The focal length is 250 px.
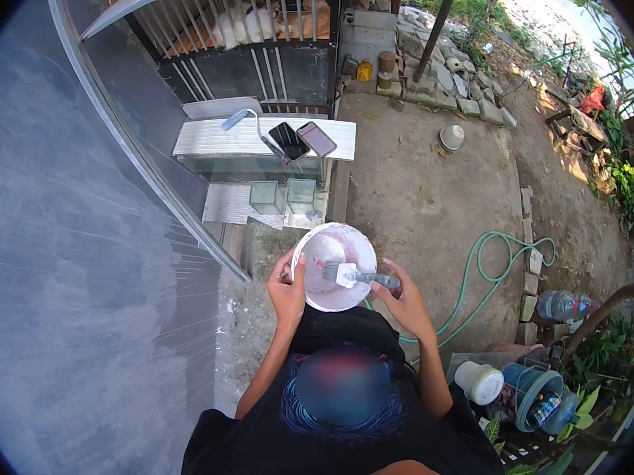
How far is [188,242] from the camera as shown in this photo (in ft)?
3.431

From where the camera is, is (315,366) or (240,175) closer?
(315,366)

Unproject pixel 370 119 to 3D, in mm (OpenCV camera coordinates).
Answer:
(381, -837, 1563)

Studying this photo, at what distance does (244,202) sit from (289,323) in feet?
2.745

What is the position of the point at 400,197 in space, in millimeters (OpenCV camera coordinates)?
(534, -259, 1488)

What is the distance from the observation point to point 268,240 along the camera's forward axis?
147.4 cm

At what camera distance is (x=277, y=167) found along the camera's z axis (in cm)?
96.2

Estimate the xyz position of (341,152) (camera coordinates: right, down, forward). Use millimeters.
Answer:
(83, -287, 787)

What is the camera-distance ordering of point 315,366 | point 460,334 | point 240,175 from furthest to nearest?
point 460,334
point 240,175
point 315,366

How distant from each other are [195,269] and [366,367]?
103.2cm

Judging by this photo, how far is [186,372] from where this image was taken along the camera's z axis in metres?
0.993

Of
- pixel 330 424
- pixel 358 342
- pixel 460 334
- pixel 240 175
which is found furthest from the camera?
pixel 460 334

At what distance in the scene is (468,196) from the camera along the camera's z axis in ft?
4.794

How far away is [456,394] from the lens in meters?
0.814

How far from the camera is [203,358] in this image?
3.967 feet

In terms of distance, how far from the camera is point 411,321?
1.259 feet

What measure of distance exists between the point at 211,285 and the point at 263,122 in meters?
0.958

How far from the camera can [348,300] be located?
1.597 ft

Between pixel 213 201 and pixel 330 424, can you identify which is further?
pixel 213 201

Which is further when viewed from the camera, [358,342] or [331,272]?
[331,272]

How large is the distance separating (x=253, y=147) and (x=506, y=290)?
1828 mm

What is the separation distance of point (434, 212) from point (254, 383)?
1471 millimetres

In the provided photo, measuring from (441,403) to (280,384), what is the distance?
0.295 metres
